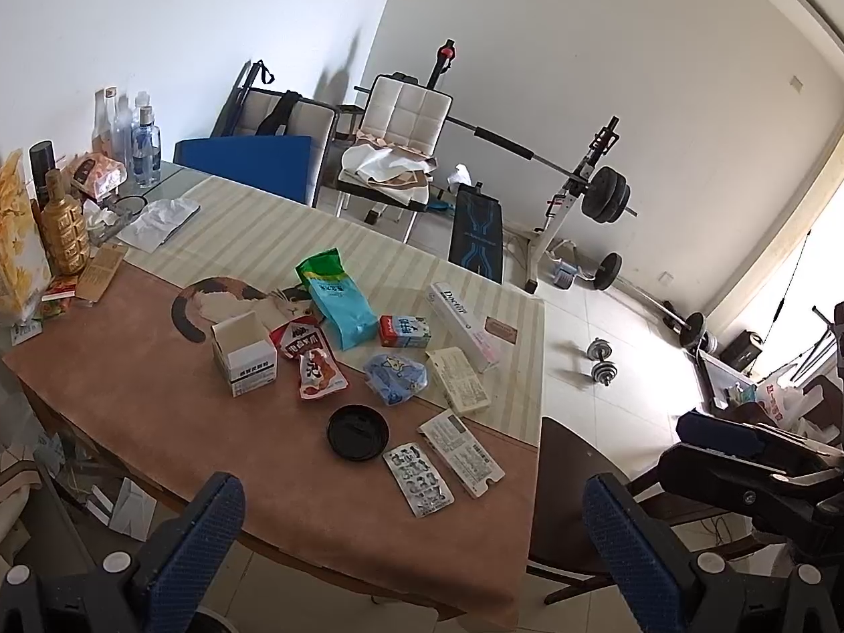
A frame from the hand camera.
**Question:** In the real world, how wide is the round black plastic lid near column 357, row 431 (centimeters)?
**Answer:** Best guess: 9.4 cm.

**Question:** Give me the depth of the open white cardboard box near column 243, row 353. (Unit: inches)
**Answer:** I'd say 21.3 in.

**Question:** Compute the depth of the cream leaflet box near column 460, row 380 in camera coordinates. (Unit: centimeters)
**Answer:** Close to 70.8 cm.

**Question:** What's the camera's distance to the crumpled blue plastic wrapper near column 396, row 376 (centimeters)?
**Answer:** 65.6 cm or so.

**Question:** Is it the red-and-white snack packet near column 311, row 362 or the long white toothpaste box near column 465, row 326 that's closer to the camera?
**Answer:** The red-and-white snack packet sits closer.

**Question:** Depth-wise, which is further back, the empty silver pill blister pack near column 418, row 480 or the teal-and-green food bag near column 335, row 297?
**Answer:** The teal-and-green food bag, it's more distant.

